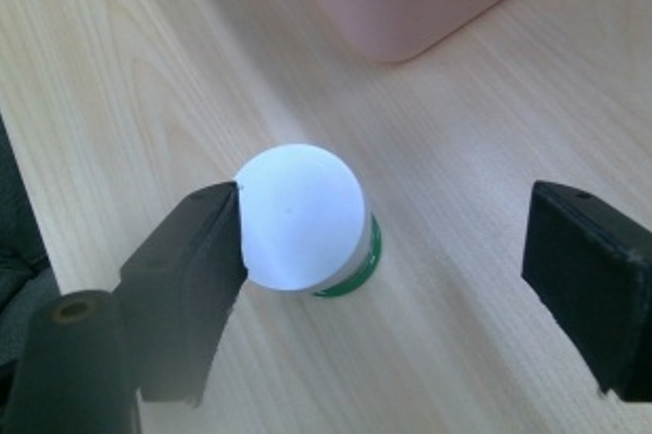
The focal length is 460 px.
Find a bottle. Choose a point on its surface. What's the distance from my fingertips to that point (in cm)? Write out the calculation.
Where the fingertips would meet: at (378, 210), depth ~ 11.2 cm
Bottle: at (305, 217), depth ~ 12.2 cm
Forward = object depth - fingertip depth = 12.2 - 11.2 = 1.0 cm
Right of the fingertips ~ -1.8 cm
Down from the fingertips ~ 0.2 cm
Total distance = sqrt(forward**2 + right**2 + down**2) = sqrt(1.0**2 + (-1.8)**2 + 0.2**2) = 2.1 cm
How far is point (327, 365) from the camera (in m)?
0.164
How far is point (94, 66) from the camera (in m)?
0.218
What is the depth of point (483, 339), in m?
0.158
